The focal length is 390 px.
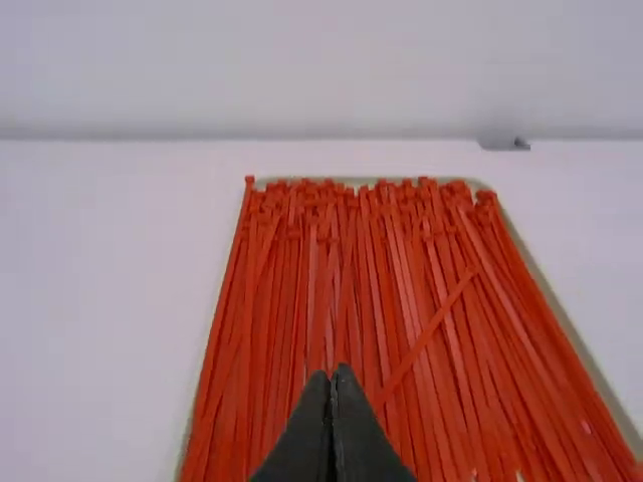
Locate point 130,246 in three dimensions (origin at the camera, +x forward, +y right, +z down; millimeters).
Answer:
(356, -183, 2)

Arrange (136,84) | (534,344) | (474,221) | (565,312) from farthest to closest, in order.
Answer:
1. (136,84)
2. (474,221)
3. (565,312)
4. (534,344)

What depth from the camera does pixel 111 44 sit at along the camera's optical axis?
0.466 meters

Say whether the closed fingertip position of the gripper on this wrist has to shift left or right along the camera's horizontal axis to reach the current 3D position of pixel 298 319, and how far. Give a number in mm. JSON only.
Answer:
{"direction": "left", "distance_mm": 23}

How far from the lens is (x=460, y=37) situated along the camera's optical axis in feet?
1.564

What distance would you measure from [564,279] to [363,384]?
20.7 centimetres

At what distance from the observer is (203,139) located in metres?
0.542

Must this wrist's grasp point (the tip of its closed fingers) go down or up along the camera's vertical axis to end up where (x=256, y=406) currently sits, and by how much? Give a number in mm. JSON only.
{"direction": "down", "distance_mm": 64}

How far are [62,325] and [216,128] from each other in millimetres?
336

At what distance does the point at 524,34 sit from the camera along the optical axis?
0.476 meters

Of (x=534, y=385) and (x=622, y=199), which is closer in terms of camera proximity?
(x=534, y=385)

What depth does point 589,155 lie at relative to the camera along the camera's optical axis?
509mm

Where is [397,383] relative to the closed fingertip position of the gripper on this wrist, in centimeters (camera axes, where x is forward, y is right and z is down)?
(15.5, 4.2, 5.4)

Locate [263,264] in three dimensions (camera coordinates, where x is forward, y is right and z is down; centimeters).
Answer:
(32.5, -5.5, 1.6)

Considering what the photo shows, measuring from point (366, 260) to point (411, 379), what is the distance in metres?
0.110

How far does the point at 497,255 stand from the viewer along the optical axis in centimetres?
34.0

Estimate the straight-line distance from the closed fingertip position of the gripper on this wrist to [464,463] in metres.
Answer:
0.167

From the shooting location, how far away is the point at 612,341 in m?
0.286

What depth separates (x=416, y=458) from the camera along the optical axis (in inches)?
8.55

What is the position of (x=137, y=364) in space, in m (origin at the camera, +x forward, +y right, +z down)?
(0.264, -0.131, 0.081)

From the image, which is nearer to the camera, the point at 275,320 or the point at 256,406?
the point at 256,406

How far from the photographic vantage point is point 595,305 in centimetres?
31.2

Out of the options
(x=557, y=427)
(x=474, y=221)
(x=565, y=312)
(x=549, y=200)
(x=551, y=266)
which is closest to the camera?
(x=557, y=427)

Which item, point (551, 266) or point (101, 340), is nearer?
point (101, 340)

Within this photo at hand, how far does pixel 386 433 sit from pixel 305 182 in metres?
0.272

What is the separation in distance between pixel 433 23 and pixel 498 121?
16.5cm

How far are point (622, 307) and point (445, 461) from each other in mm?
207
